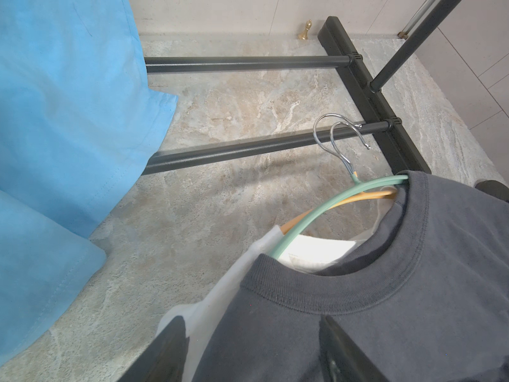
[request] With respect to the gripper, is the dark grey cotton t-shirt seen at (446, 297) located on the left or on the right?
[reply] Right.
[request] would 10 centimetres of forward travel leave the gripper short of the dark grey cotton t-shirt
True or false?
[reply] False.
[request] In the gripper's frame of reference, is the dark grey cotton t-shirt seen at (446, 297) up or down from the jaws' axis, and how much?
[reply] Down 5.9 centimetres.
